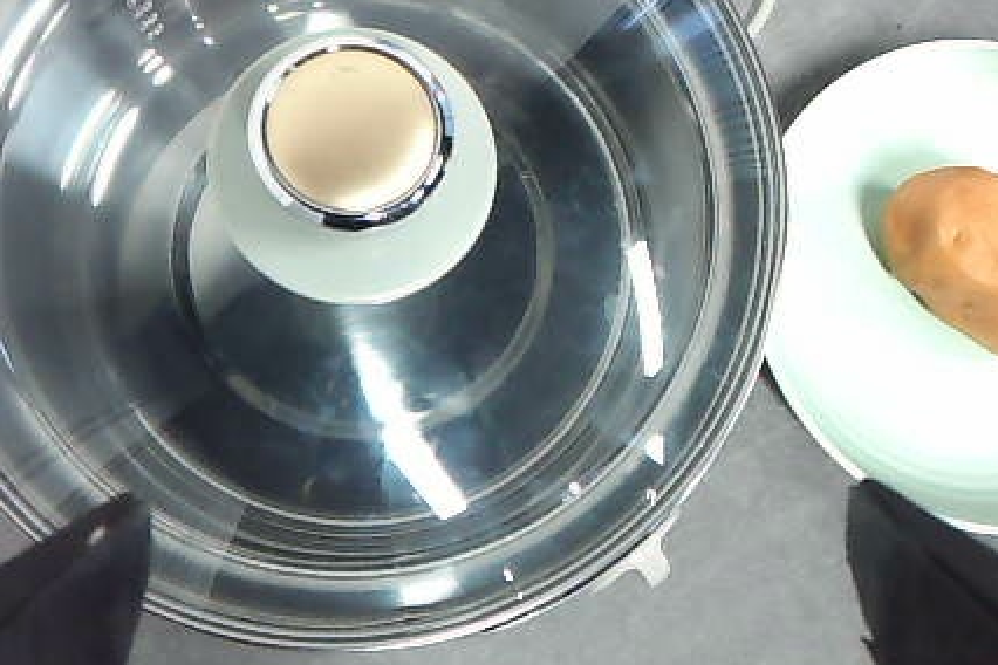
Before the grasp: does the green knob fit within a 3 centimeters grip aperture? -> No
